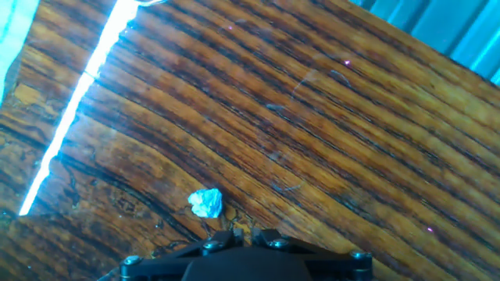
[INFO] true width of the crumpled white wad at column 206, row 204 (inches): 1.3
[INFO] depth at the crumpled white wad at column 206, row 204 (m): 0.340
